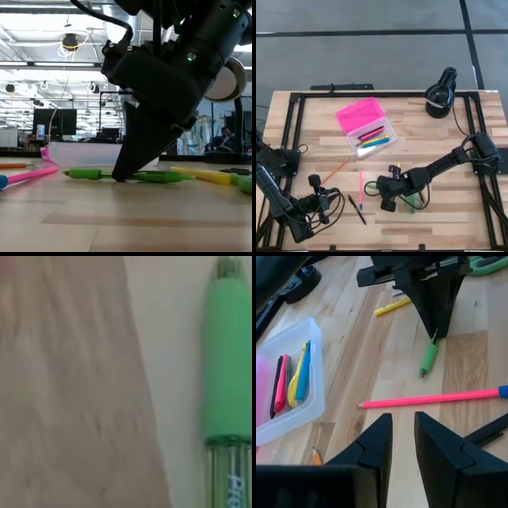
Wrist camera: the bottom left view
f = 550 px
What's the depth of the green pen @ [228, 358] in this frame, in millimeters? 92 millimeters.
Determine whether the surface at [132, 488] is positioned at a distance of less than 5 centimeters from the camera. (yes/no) No.
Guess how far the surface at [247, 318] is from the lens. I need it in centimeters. 9.5 centimeters.
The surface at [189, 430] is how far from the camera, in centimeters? 9.2 centimeters.
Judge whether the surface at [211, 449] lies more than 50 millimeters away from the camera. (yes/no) Yes.
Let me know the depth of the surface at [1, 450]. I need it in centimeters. 9.5 centimeters.
